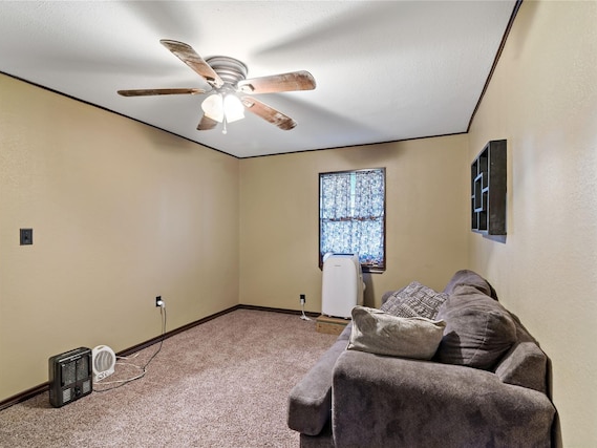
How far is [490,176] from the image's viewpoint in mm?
1828

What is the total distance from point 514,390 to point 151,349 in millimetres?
3082

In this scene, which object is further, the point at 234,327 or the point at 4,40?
the point at 234,327

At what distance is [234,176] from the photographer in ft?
15.5

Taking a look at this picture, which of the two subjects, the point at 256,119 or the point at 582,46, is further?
the point at 256,119

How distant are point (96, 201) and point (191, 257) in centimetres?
135

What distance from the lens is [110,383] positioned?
2.49 metres

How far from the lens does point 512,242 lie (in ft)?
5.49

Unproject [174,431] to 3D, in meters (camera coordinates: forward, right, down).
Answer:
(1.90, -0.75, 1.26)

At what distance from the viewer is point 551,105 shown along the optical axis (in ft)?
3.86

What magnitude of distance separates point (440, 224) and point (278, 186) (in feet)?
7.29

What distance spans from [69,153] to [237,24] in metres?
1.84

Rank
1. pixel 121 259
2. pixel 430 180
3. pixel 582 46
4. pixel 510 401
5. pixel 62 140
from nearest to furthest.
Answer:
pixel 582 46
pixel 510 401
pixel 62 140
pixel 121 259
pixel 430 180

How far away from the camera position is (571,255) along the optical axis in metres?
1.01

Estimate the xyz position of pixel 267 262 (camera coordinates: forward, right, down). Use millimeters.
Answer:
(4684, -470, 578)

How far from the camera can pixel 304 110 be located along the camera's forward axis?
2.92 metres

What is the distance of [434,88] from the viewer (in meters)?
2.47

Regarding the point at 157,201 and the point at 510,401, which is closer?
the point at 510,401

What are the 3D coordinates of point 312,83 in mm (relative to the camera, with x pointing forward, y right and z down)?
(1806, 78, -807)

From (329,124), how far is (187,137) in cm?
173

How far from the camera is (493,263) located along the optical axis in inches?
86.3

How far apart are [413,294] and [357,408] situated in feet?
4.55

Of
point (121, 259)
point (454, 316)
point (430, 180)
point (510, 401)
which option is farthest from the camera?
point (430, 180)
